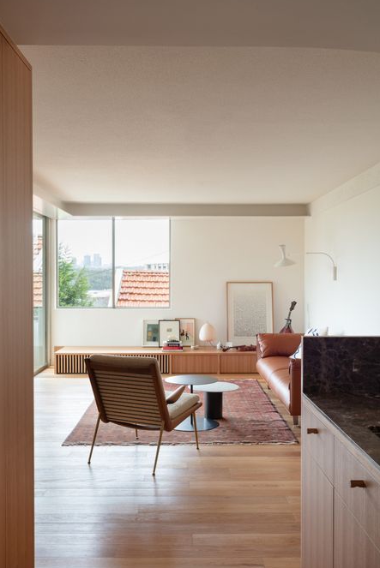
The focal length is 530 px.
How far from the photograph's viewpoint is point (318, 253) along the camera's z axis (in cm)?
674

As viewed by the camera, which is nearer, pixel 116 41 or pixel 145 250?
pixel 116 41

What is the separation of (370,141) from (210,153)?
1.30 metres

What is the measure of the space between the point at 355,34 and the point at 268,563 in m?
2.47

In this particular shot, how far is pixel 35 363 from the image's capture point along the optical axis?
7.75 m

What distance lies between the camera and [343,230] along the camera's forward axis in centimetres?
613

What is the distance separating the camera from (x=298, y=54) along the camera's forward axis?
100 inches

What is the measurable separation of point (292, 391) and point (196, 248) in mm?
3997

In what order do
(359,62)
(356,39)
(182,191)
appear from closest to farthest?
(356,39)
(359,62)
(182,191)

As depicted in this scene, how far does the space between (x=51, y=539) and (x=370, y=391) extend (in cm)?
194

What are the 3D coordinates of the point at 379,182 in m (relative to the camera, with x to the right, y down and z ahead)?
(1.75, -0.94, 4.89)

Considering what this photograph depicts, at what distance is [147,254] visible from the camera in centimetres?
843

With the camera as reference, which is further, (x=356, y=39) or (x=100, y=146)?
(x=100, y=146)

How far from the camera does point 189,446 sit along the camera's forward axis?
4.56 meters

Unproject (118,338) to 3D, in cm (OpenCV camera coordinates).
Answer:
(-113, 87, 839)

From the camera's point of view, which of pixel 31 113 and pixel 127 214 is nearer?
pixel 31 113

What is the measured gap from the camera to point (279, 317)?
27.4ft

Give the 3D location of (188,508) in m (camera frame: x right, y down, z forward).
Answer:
(-0.01, 1.42, 3.36)

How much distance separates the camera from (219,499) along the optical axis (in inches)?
137

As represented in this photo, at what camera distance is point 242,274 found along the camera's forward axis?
8.38m

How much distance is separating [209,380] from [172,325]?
294 centimetres

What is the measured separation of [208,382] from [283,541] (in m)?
2.46

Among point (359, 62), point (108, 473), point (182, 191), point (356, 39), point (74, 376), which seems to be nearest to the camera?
point (356, 39)
